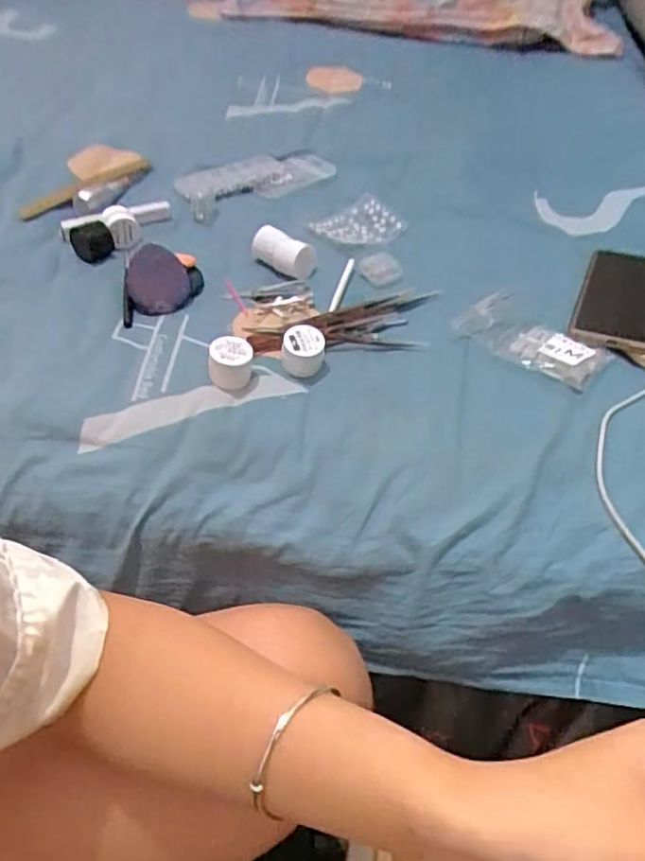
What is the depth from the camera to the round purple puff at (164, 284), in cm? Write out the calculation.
Edges: (124, 280), (203, 280)
Actual span parallel to the image plane ≈ 7.3 cm
Apparent span = 203 - 124 = 79 px
Focal length ≈ 640 px
Depth = focal length * actual span / apparent span = 640 * 7.3 / 79 = 59.1 cm
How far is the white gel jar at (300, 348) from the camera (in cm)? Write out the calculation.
Edges: (303, 324), (303, 378)
Actual span parallel to the image plane ≈ 4.5 cm
Apparent span = 378 - 324 = 54 px
Depth = focal length * actual span / apparent span = 640 * 4.5 / 54 = 53.3 cm
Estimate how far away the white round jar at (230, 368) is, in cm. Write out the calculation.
Edges: (230, 335), (230, 393)
Actual span parallel to the image plane ≈ 4.6 cm
Apparent span = 393 - 335 = 58 px
Depth = focal length * actual span / apparent span = 640 * 4.6 / 58 = 50.8 cm
